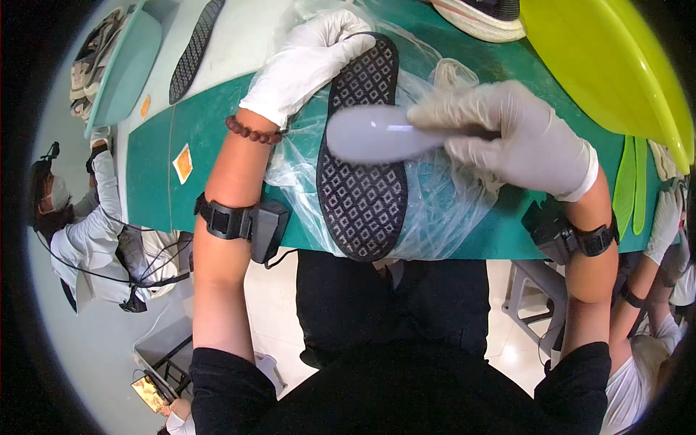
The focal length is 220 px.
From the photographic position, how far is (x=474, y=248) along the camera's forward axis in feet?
0.718

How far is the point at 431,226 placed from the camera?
0.722 ft

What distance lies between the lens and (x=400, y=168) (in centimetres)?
21.1

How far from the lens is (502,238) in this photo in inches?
8.36

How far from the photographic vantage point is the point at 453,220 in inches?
8.50

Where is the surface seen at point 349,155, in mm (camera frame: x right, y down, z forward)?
(-14, -52, 192)

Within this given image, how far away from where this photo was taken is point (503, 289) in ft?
3.096

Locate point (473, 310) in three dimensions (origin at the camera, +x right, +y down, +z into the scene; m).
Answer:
(0.205, 0.182, 0.360)

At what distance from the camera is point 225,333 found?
179 millimetres

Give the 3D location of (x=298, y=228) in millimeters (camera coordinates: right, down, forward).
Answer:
(-76, 15, 243)

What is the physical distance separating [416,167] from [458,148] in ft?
0.180

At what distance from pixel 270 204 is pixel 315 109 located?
11.2 cm

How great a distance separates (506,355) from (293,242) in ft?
4.908

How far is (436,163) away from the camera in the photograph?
20.7 centimetres

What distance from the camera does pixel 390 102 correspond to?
0.201 metres

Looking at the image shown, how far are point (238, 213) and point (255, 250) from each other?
44 millimetres
